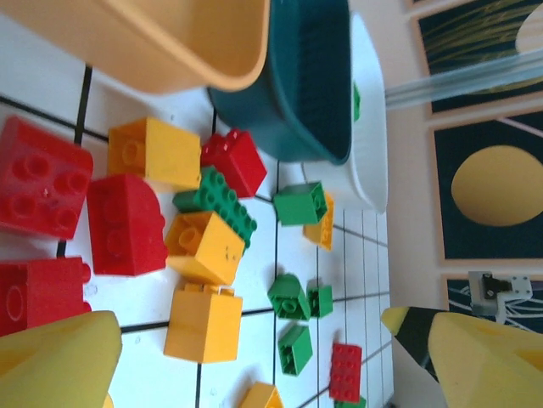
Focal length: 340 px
Q: Of the statements the green lego located at (287, 297) is nearer or the yellow lego located at (151, 149) is nearer, regarding closeness to the lens, which one is an error?
A: the green lego is nearer
Q: In image terms, which way, right or left, should the gripper shift to go from the green lego located at (287, 297) over to the yellow lego located at (151, 149)?
A: left
Q: Moving from the green lego located at (287, 297) to the yellow lego located at (151, 149), does the horizontal pixel coordinate increase?
A: no
Q: Suppose the image is a map with north at the top. Is the yellow lego located at (151, 149) north of the green lego located at (287, 297)?
A: yes
Q: Suppose the photo fades out column by column, beginning on the left. Is the red lego located at (46, 172) gone before the middle of the picture?
A: yes
Q: Suppose a cable pulls the green lego located at (287, 297) and the yellow lego located at (151, 149) toward the lens at the same speed. Does the yellow lego located at (151, 149) arrive first?
A: yes
